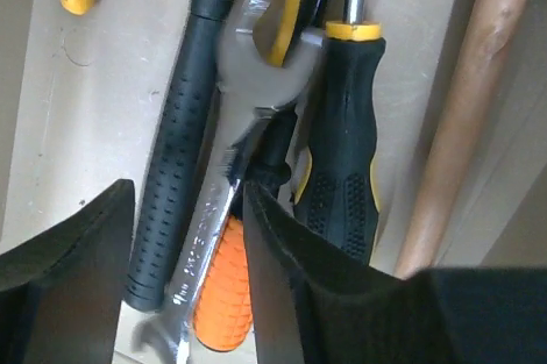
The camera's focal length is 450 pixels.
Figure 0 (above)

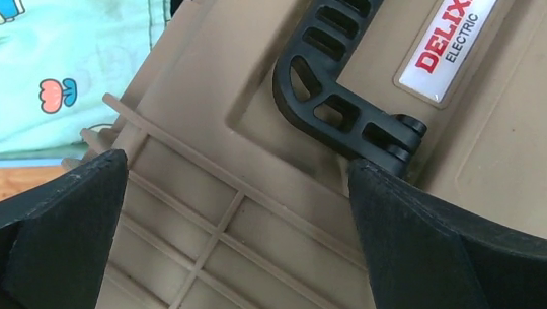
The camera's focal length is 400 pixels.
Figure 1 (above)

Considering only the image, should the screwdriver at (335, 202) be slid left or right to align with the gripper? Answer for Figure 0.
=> left
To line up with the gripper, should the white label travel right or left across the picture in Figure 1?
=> left
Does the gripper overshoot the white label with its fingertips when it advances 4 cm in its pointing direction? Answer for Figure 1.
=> no
